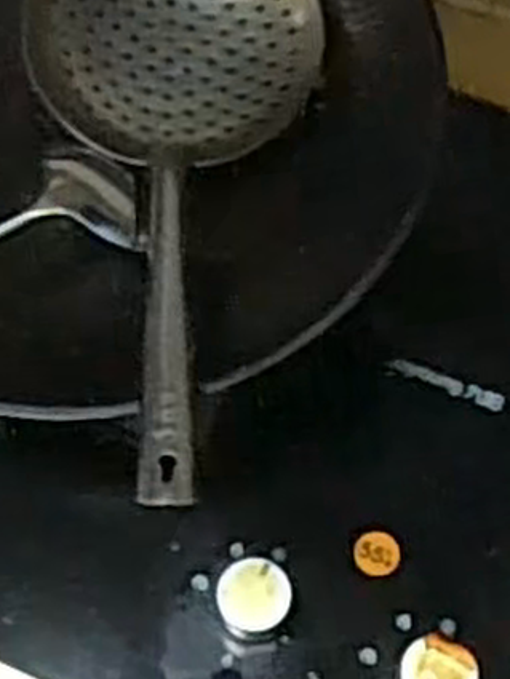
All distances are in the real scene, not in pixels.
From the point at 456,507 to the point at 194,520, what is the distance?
140 millimetres

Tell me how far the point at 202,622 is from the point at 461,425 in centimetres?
17.8

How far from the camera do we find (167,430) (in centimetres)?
47.6

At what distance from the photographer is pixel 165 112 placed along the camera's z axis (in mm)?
649

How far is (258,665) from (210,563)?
5.7 centimetres

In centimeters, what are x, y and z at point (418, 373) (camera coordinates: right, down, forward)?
(9.0, 1.9, 69.8)

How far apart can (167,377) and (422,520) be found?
0.745 feet

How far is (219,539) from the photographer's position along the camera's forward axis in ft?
2.14

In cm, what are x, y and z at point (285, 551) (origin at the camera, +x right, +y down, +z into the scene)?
(1.6, 11.0, 64.8)

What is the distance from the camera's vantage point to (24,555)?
2.114 ft

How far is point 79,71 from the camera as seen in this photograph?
0.64 meters

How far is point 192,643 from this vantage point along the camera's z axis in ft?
2.06

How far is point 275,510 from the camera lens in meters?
0.66

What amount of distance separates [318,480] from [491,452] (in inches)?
3.73

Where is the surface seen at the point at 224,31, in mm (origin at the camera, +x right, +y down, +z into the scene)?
(-16, -163, 661)

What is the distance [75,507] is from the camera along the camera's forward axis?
0.64m

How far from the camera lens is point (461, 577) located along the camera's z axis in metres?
0.65

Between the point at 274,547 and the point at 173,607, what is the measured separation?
0.201ft
